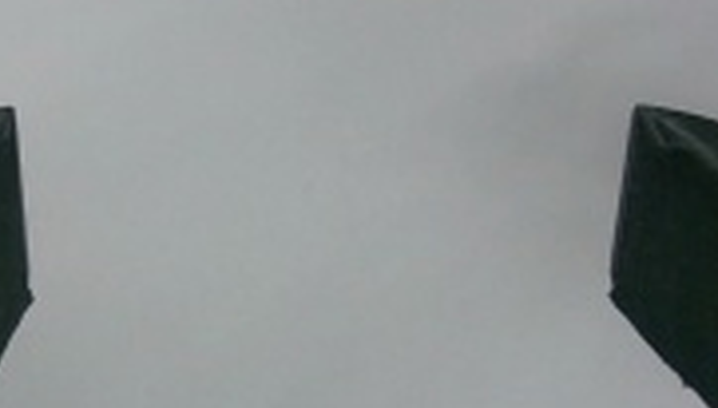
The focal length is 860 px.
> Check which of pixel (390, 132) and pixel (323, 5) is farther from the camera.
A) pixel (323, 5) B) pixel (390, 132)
A
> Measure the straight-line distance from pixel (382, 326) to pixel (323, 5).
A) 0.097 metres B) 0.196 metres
B
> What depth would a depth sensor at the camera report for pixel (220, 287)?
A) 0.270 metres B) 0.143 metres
A
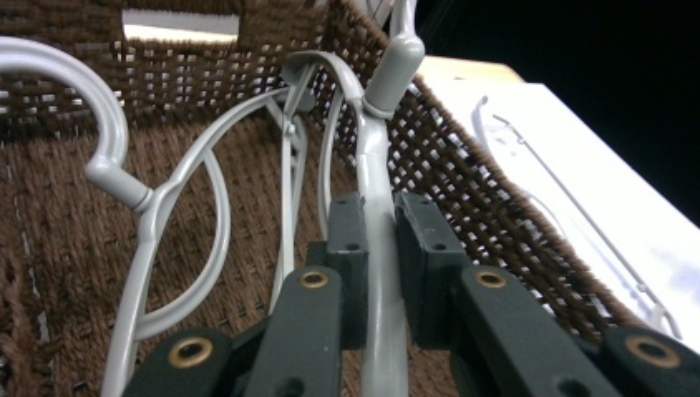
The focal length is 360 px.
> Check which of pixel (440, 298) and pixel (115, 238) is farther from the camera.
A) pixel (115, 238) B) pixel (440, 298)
A
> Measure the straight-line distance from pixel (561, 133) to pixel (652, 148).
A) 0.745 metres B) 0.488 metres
A
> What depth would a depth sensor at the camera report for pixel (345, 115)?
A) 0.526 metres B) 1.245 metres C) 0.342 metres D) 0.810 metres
C
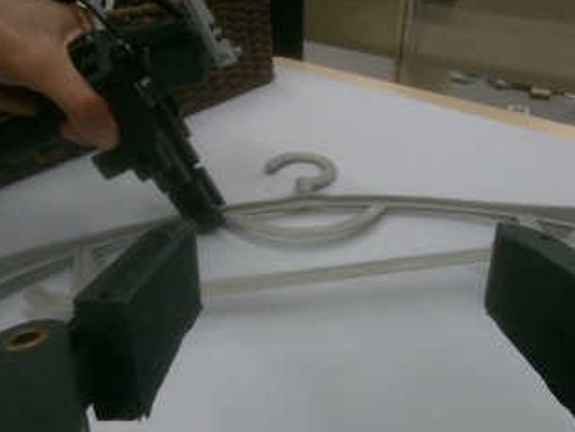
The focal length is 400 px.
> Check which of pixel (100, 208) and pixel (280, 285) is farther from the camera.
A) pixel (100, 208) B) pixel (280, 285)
A
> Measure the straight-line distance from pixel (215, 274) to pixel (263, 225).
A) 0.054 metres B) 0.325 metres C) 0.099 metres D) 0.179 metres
A
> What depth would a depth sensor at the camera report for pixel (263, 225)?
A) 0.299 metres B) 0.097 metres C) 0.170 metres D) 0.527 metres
A
